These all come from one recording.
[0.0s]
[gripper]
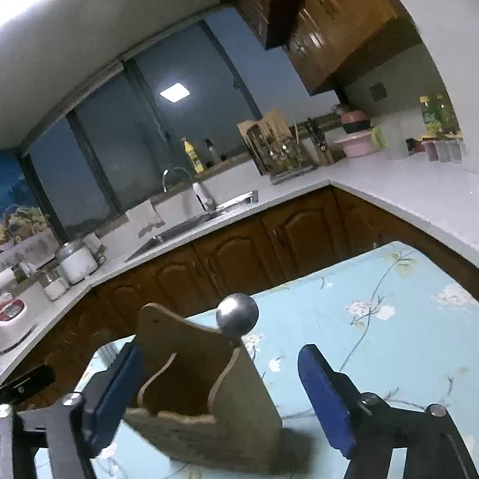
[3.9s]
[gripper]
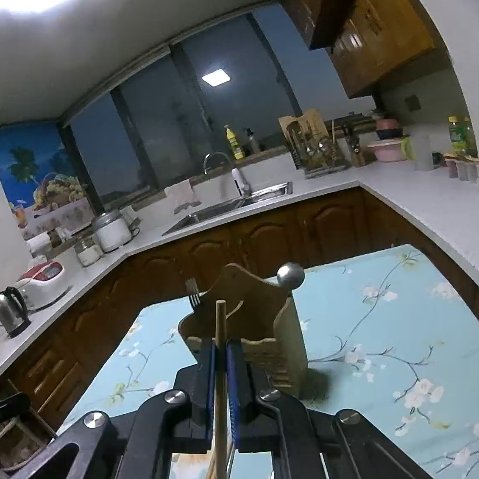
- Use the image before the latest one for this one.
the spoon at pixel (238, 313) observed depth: 21 centimetres
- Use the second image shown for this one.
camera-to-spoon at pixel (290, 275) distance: 31 centimetres
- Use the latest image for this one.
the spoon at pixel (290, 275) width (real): 4 centimetres
